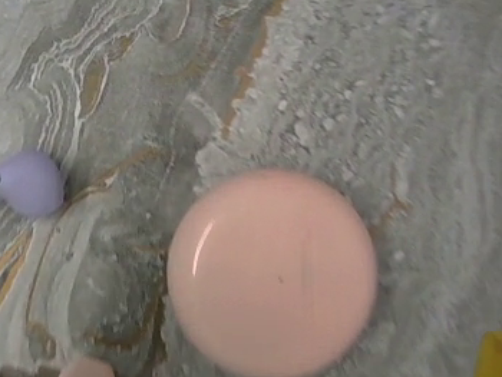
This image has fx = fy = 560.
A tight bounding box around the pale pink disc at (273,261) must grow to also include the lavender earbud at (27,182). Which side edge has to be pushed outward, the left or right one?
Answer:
Left.
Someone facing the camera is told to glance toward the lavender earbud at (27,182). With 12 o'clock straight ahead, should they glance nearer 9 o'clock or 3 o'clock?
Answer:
3 o'clock.
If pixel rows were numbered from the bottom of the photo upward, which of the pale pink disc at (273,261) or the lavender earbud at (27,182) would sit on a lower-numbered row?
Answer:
The pale pink disc.
